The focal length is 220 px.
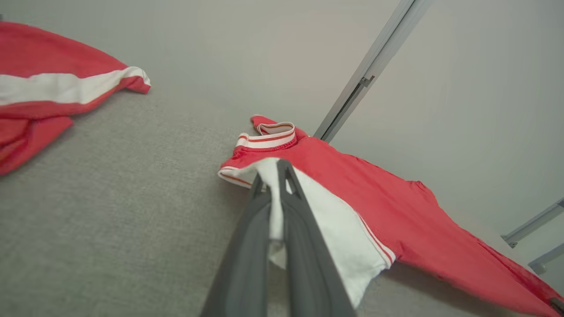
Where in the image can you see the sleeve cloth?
[326, 220]

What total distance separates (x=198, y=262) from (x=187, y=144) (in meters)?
0.133

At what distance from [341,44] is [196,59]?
0.399 meters

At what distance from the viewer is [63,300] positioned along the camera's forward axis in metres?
0.104

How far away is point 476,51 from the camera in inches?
22.64

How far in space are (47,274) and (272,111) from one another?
2.010 feet

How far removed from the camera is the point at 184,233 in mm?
160

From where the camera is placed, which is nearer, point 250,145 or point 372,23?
point 250,145

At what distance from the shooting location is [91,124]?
0.201 m

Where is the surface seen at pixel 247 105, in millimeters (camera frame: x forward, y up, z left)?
(666, 149, 104)

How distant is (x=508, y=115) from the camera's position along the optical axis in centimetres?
67.5

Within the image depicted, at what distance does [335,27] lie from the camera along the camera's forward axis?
55.5 cm

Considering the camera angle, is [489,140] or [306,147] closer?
[306,147]

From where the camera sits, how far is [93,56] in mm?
261

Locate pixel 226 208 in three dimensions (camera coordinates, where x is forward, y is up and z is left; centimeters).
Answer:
(19.3, -4.9, 4.9)

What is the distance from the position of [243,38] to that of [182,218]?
1.756 feet

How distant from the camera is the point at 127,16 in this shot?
0.531m

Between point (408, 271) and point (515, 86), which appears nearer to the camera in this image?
point (408, 271)
